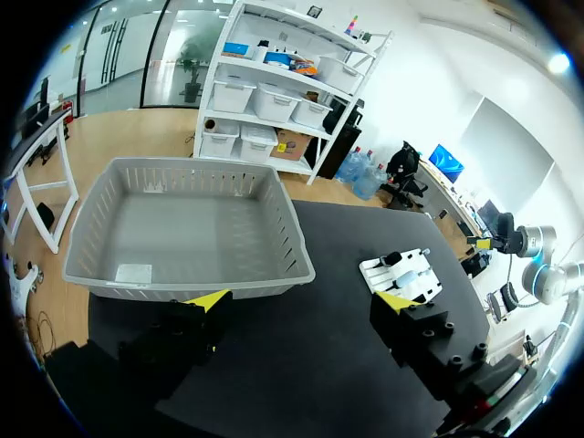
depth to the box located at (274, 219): 345 mm
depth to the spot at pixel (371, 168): 2026 mm
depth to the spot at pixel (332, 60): 1069 mm
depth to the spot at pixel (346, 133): 1759 mm
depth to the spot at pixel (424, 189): 2053 mm
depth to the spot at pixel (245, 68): 1243 mm
